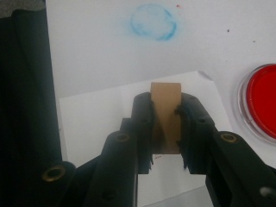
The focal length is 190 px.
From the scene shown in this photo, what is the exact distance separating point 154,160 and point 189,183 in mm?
35

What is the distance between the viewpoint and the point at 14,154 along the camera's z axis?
0.520ft

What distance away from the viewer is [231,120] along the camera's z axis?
17.2 centimetres

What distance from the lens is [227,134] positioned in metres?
0.07

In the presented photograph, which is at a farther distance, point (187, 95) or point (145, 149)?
point (187, 95)

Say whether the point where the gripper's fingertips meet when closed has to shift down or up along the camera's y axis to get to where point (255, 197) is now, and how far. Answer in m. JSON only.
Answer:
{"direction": "down", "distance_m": 0.017}

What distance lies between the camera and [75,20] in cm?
19.3

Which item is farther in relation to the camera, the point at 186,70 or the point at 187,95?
the point at 186,70

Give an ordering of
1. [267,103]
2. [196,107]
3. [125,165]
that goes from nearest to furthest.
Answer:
[125,165]
[196,107]
[267,103]

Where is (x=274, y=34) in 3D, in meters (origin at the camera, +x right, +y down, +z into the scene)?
(0.155, -0.079, 0.202)

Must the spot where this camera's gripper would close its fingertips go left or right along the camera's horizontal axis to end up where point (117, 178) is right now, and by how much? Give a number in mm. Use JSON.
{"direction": "left", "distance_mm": 21}

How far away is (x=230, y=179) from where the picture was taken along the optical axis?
55mm

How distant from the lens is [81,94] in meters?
0.17

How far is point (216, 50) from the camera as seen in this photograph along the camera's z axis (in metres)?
0.19

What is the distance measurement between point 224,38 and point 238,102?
0.235ft

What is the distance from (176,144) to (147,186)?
7.9cm

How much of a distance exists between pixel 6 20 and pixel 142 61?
144 millimetres

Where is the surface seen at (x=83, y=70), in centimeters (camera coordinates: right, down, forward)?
(-5.1, -3.1, 17.9)

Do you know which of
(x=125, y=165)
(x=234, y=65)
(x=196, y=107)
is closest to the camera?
(x=125, y=165)

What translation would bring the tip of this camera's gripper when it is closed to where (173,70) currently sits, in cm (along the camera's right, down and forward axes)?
(2.0, -3.8, 7.1)

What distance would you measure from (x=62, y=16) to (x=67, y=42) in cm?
3.1

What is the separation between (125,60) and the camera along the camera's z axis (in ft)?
0.60

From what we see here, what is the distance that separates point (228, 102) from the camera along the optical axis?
0.582 feet

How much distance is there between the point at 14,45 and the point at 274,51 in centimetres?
26.9

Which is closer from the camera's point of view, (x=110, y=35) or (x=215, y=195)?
(x=215, y=195)

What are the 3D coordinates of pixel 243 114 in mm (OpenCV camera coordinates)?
(101, 10, 172)

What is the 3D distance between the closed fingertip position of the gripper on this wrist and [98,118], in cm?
7.5
